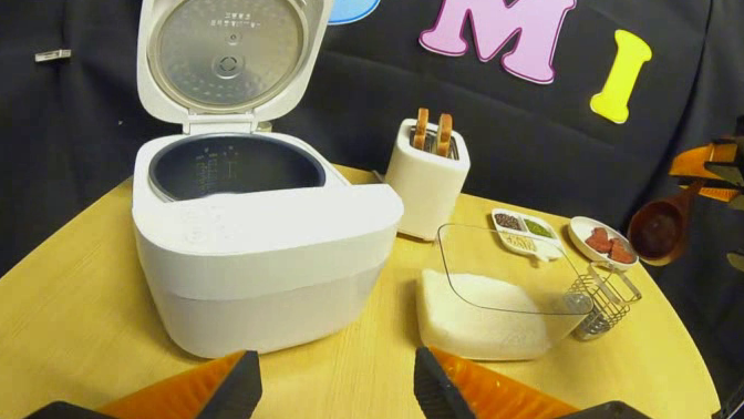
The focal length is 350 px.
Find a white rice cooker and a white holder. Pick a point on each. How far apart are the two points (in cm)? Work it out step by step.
White rice cooker: at (265, 239), depth: about 23.4 cm
White holder: at (426, 175), depth: about 51.0 cm
Offset across the image: about 19.5 cm
Depth offset = 51.0 - 23.4 = 27.6 cm
Total distance = sqrt(offset across the image^2 + depth offset^2) = sqrt(19.5^2 + 27.6^2) = 33.8 cm
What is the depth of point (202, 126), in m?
0.45
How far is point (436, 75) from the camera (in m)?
0.69
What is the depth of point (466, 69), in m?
0.67
